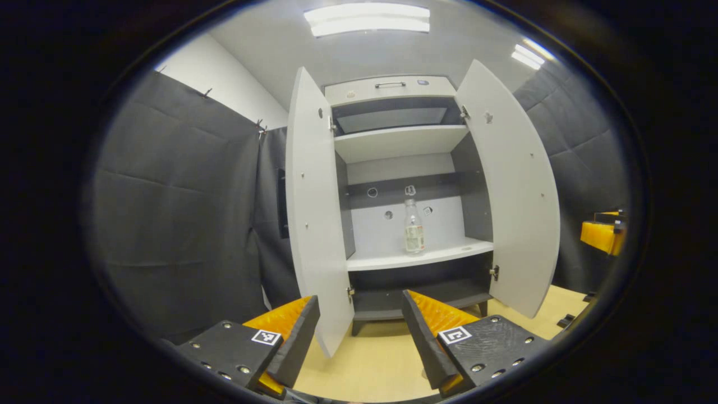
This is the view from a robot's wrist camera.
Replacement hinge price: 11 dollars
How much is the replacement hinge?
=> 11 dollars
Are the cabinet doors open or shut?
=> Open
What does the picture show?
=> A two-jaw gripper faces a white and grey cabinet with a clear bottle inside, in a room with dark curtains.
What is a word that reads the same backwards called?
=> It is called a palindrome.
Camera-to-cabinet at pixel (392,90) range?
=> 22.4 in
